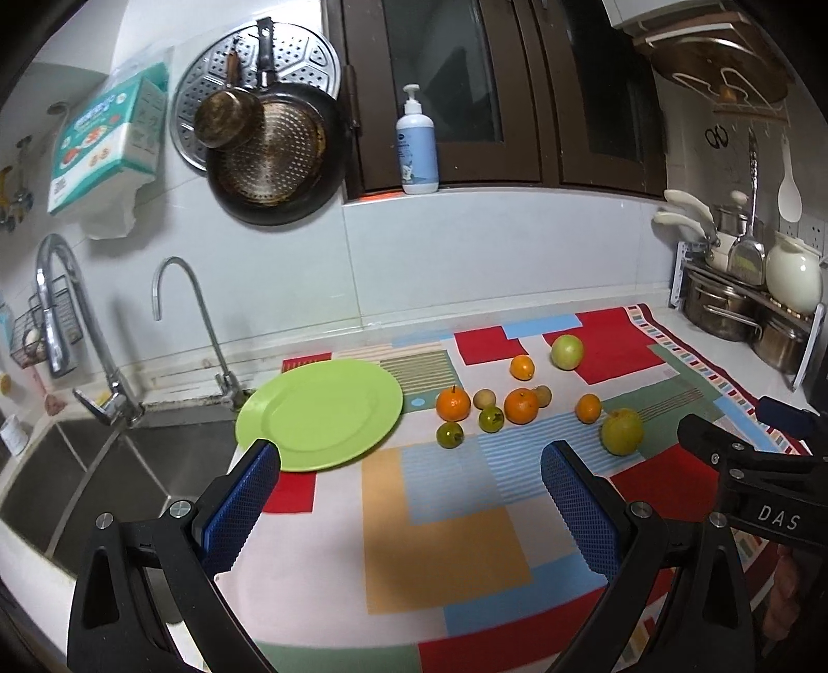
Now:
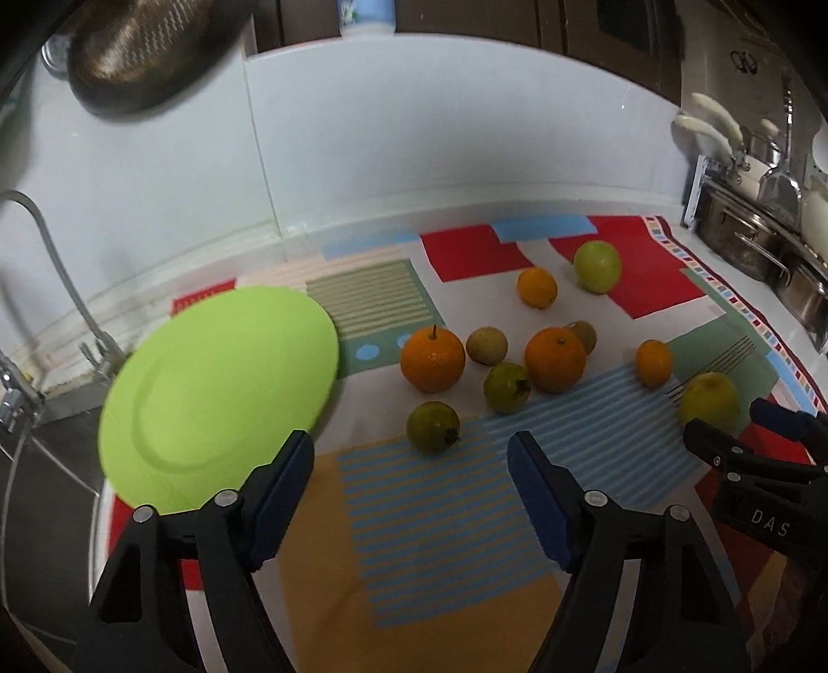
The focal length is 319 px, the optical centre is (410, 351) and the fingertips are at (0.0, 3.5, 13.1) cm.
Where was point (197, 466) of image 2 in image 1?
[311, 451]
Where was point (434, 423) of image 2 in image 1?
[448, 433]
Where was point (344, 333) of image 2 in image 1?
[405, 392]
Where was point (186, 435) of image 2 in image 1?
[303, 435]
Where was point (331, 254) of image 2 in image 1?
[397, 344]
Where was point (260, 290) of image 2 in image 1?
[349, 361]
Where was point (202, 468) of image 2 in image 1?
[314, 452]
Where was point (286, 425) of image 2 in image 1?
[371, 434]
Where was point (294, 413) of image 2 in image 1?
[376, 428]
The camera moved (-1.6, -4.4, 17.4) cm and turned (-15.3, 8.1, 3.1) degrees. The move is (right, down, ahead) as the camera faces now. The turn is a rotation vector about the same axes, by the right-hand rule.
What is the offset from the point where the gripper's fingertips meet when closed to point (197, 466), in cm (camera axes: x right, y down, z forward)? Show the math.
In image 1: (311, 451)
Lens distortion: too large to triangulate
Depth by eye: about 15.8 cm
Right of the camera: about -13.4 cm
Down from the camera: about 7.2 cm
From the fingertips = (right, down, depth) - fingertips = (-13.4, 7.2, 15.8) - (0.0, 3.5, 13.1) = (-13.4, 3.7, 2.7) cm
Between the fingers? no
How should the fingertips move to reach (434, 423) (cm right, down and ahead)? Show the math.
In image 1: (448, 433)
Lens distortion: small
Corrected for the turn = (448, 433) rotated by (15.3, -8.1, -3.1) degrees = (404, 345)
Shift in y = 345 - 423 = -78 px
Pixels from centre = 345 - 351 = -6 px
Depth = (focal length * move down - pixels from centre * move ahead) / shift = (319 * (-4.4) - (-6) * 17.4) / (-78) = (-1403.6 - (-104.4)) / (-78) = -1299.2 / (-78) = 16.7 cm
Right of the camera = (x - centre x) * depth / focal length = (434 - 410) * 16.7 / 319 = 1.3 cm
Down from the camera = (y - centre y) * depth / focal length = (423 - 351) * 16.7 / 319 = 3.8 cm
From the fingertips = (right, down, depth) - fingertips = (1.3, 3.8, 16.7) - (0.0, 3.5, 13.1) = (1.3, 0.3, 3.6) cm
Between the fingers? no
